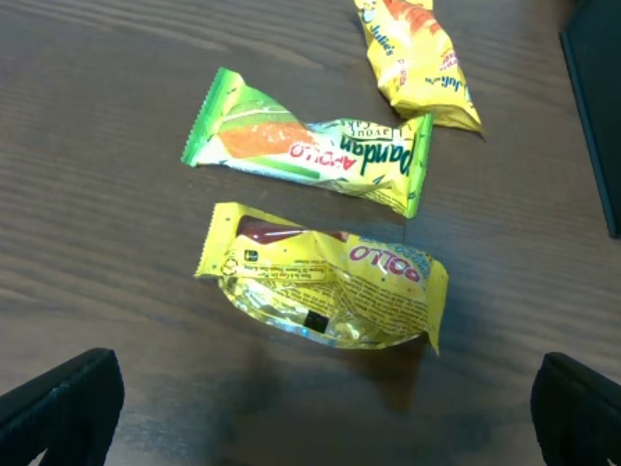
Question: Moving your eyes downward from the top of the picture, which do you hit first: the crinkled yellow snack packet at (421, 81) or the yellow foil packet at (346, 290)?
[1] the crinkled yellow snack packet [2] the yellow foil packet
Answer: [1] the crinkled yellow snack packet

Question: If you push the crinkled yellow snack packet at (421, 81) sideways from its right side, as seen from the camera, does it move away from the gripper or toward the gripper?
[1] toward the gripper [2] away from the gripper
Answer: [1] toward the gripper

